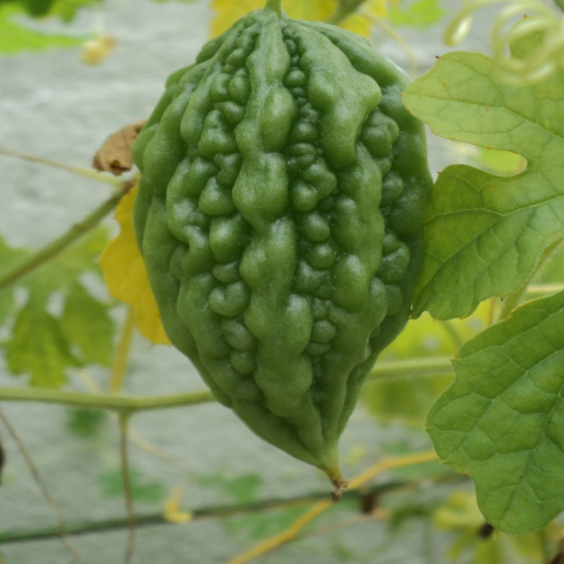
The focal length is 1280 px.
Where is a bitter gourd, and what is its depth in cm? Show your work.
Position in the image: (284, 222)
Edge pixels: (277, 11), (294, 455)
Apparent size = sqrt((294 - 277)**2 + (455 - 11)**2) = 444 px
True size ~ 9.0 cm
Distance from the camera = focal length * true size / apparent size = 1280 * 9.0 / 444 = 25.9 cm
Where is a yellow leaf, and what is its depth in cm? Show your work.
Position in the image: (131, 274)
Edge pixels: (118, 204), (152, 342)
Apparent size = sqrt((152 - 118)**2 + (342 - 204)**2) = 142 px
True size ~ 3.4 cm
Distance from the camera = focal length * true size / apparent size = 1280 * 3.4 / 142 = 30.6 cm
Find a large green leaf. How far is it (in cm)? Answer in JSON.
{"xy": [39, 312], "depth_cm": 38.6}
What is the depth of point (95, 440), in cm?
48.9
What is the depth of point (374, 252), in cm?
25.8
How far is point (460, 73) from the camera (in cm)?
26.5
